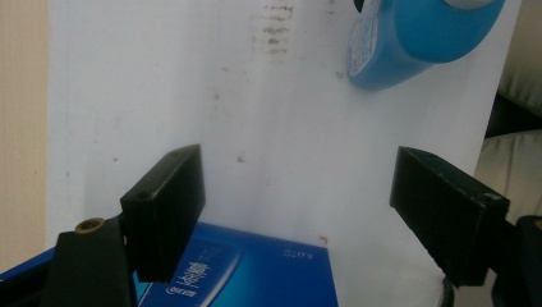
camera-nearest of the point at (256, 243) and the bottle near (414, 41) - the bottle near (414, 41)
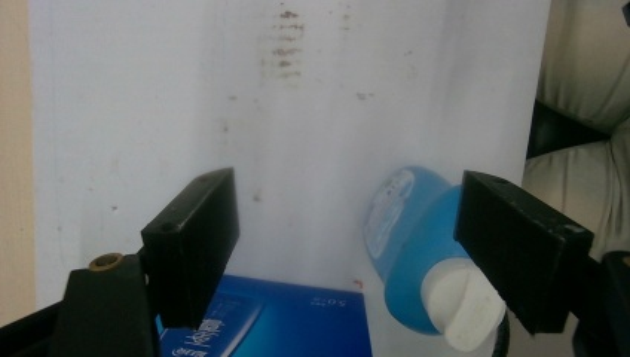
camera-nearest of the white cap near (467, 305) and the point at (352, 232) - the white cap near (467, 305)
